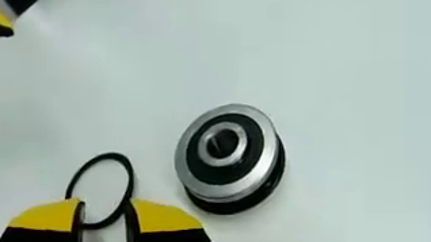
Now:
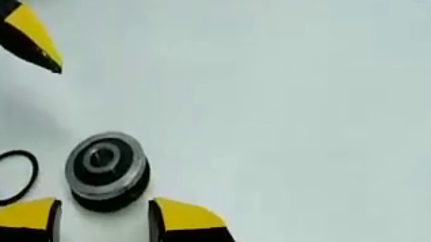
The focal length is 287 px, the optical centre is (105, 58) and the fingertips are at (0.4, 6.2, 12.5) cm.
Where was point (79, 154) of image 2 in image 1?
[190, 145]
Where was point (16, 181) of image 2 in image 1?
[111, 190]
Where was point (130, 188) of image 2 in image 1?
[266, 178]
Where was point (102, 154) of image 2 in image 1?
[221, 140]
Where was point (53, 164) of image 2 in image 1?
[148, 163]
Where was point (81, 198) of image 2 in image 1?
[201, 199]
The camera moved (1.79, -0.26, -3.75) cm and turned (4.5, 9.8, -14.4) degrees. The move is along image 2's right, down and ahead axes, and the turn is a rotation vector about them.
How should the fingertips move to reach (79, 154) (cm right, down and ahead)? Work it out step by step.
Match in image 1: (190, 145)
Lens distortion: too large to triangulate
Depth: about 14.7 cm
Right of the camera: about -1.4 cm
Down from the camera: about 5.2 cm
Offset = (right, down, depth) - fingertips = (-1.4, 5.2, 14.7) - (0.4, 6.2, 12.5) = (-1.8, -1.0, 2.2) cm
Between the fingers? no
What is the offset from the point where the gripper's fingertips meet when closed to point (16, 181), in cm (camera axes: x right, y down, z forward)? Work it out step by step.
Match in image 1: (111, 190)
Lens distortion: too large to triangulate
Depth: about 16.3 cm
Right of the camera: about -5.6 cm
Down from the camera: about 7.8 cm
Offset = (right, down, depth) - fingertips = (-5.6, 7.8, 16.3) - (0.4, 6.2, 12.5) = (-6.0, 1.6, 3.8) cm
Between the fingers? no
